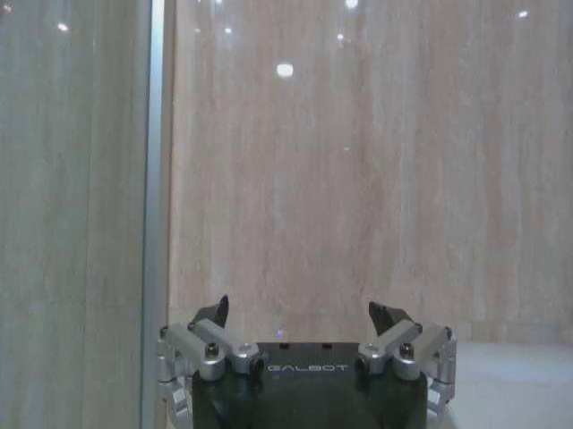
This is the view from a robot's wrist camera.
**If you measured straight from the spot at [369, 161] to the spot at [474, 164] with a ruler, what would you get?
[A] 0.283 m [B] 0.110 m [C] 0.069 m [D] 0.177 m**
[D]

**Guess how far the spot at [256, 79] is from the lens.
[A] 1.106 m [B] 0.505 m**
[B]

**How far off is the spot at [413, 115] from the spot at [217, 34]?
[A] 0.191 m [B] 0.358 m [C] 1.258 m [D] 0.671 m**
[B]

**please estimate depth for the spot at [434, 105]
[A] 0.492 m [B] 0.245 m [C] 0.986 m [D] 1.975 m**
[A]

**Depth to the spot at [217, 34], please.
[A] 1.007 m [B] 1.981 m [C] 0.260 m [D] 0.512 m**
[D]

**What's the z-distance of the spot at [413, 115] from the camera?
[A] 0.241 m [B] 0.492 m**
[B]

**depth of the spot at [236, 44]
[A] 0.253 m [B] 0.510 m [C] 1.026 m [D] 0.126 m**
[B]

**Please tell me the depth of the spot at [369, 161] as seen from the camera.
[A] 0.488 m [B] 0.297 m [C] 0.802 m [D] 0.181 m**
[A]

